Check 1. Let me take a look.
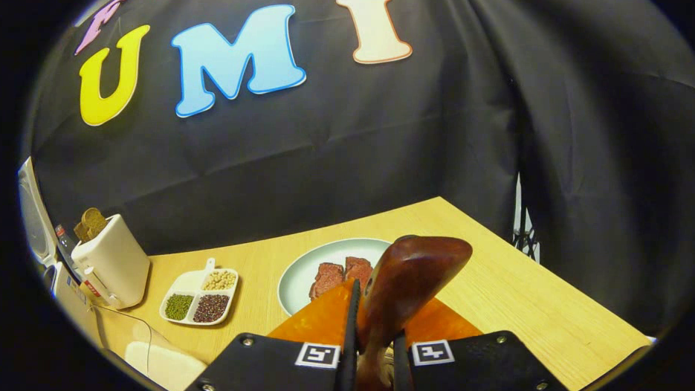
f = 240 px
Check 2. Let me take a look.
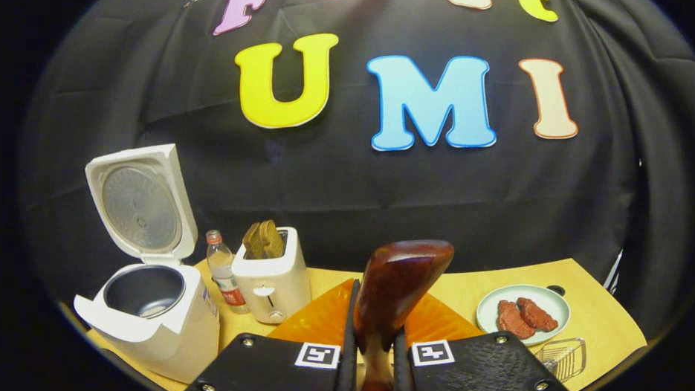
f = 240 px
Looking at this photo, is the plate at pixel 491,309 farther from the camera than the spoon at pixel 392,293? yes
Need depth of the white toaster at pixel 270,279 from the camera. 0.355 m
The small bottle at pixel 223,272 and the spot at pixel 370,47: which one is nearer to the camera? the small bottle at pixel 223,272
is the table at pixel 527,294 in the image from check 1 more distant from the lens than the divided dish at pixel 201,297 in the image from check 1 no
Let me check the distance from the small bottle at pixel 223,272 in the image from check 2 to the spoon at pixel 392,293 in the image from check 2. 0.428 m
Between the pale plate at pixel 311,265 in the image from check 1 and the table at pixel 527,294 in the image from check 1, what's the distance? 0.321 m
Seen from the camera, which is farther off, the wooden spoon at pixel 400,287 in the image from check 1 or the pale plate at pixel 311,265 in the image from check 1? the pale plate
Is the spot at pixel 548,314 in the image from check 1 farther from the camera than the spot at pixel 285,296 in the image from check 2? no
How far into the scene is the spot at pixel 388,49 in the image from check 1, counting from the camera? 0.505 m
